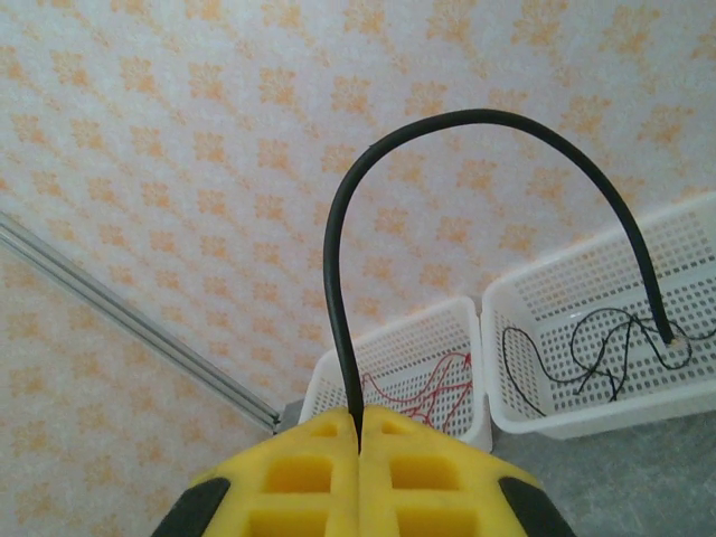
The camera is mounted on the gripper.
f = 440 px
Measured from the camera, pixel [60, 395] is 745 mm away.
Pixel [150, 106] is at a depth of 595 mm.
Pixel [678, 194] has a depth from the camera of 563 mm.
